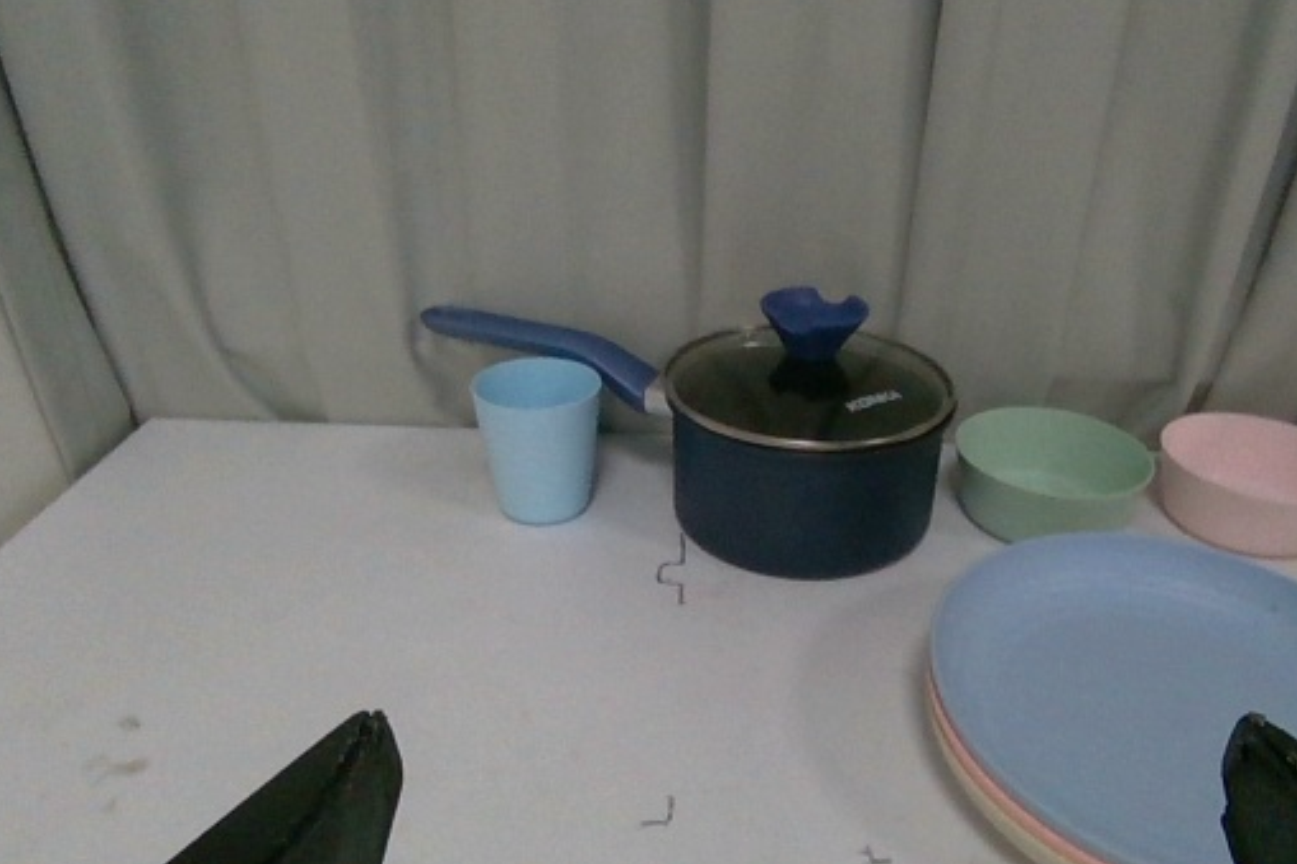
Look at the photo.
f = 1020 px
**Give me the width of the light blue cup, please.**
6.4 centimetres

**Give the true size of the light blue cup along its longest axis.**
10.5 centimetres

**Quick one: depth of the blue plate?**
49.8 centimetres

